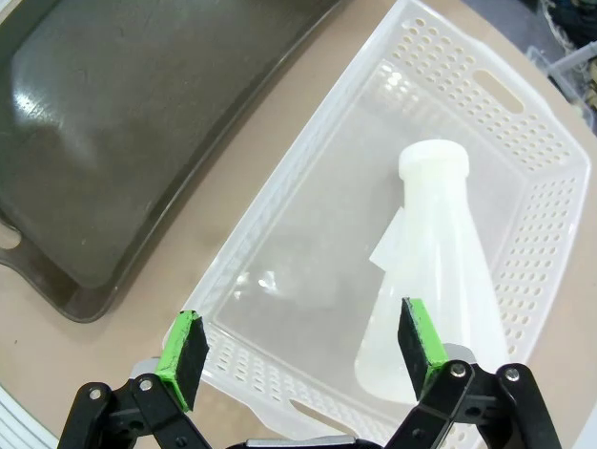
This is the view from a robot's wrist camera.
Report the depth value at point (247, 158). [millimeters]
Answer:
257 mm
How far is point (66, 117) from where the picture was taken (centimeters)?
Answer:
23.5 cm
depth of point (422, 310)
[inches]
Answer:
4.8 in
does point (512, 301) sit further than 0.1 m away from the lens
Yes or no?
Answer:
Yes
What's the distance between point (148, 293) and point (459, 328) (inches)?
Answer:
8.5 in
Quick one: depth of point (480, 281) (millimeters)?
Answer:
205 mm
